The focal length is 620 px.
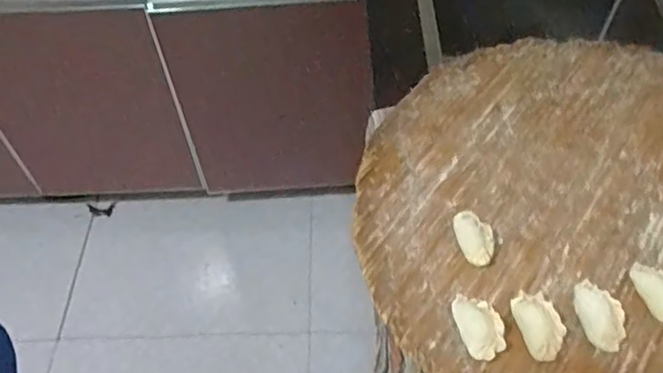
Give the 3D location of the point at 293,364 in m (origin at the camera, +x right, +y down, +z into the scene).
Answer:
(-0.094, 0.440, 1.537)

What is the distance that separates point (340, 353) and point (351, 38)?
725mm

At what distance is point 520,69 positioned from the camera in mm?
707

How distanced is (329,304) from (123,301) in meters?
0.516

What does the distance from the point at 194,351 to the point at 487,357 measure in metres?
1.180

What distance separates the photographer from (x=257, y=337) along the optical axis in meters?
1.544

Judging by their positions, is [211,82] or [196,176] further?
[196,176]

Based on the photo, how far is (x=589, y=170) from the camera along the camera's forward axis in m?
0.616

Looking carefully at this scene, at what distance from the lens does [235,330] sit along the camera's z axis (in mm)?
1545

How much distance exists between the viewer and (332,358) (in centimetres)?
147.0

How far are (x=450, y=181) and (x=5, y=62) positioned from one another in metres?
1.160

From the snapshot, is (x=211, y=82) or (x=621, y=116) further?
(x=211, y=82)

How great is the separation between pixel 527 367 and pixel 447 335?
0.067 meters

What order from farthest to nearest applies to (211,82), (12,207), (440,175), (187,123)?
(12,207) > (187,123) > (211,82) > (440,175)

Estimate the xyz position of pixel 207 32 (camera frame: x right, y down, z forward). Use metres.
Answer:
(-0.245, -0.305, 1.231)

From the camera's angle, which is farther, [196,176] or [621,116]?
[196,176]

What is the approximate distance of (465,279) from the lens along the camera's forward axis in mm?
547

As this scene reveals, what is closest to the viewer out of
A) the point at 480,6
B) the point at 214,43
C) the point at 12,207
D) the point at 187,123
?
the point at 480,6

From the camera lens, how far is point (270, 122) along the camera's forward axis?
1.515m

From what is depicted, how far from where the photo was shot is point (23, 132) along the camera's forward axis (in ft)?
5.223

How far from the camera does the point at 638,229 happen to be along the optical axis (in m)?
0.572

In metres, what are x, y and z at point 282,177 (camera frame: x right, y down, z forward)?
(-0.128, -0.023, 1.632)

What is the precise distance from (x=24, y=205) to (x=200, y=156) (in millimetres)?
534
